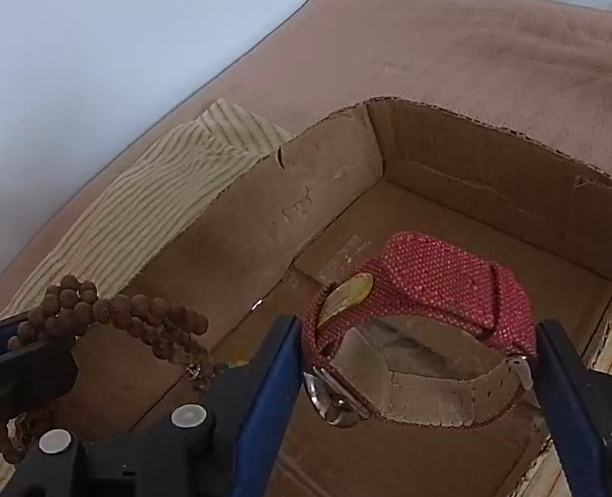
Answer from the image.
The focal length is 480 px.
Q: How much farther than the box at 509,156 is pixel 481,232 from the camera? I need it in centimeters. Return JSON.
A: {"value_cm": 3.8}
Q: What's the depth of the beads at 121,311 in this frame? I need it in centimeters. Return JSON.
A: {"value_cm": 14.6}
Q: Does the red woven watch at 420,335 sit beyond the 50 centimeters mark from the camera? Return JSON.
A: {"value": false}
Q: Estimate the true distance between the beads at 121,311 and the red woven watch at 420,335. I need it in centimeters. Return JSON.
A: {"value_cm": 13.0}
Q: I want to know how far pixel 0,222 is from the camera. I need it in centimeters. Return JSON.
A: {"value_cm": 38.7}
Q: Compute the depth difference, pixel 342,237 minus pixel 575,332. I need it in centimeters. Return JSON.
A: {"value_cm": 7.9}
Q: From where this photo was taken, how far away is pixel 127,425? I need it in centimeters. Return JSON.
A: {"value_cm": 23.1}
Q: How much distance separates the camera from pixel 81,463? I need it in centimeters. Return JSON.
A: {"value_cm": 7.6}
